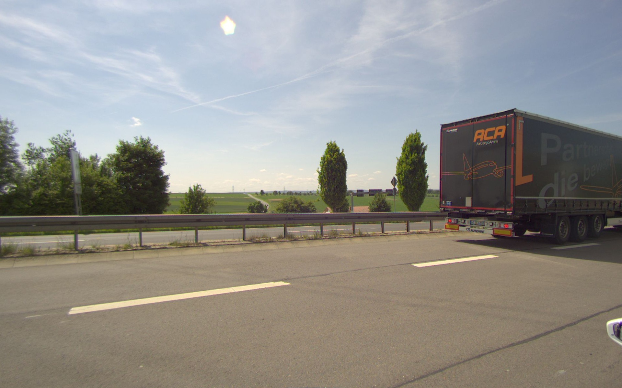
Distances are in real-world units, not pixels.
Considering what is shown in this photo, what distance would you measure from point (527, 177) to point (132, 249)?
10940 mm

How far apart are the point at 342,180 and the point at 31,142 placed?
3329cm

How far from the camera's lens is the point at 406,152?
35.2 meters

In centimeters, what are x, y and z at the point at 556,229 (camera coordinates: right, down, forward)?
(827, 107, 1087)

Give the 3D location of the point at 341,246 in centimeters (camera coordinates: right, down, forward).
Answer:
(81, 137, 897)

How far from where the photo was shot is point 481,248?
918 centimetres

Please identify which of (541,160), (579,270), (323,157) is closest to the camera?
(579,270)

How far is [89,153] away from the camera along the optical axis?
37564 millimetres

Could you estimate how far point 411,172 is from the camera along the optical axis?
113 ft

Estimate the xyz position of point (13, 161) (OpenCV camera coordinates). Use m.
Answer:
(-27.32, -3.05, 29.08)

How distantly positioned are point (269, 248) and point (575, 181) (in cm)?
1094

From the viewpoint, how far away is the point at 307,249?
8210 millimetres

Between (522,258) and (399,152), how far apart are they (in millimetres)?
29850

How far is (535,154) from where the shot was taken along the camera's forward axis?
395 inches

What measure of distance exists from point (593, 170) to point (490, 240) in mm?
5405

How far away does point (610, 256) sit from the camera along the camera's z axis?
8227 mm

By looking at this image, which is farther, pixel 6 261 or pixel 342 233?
pixel 342 233

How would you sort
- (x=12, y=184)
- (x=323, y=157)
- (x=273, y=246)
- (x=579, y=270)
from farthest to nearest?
(x=12, y=184), (x=323, y=157), (x=273, y=246), (x=579, y=270)

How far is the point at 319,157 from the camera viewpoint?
3082 centimetres

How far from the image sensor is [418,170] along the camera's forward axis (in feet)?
113

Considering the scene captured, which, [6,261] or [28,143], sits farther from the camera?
[28,143]

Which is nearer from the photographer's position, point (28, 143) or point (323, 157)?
point (323, 157)

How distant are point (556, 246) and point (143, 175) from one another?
121 feet
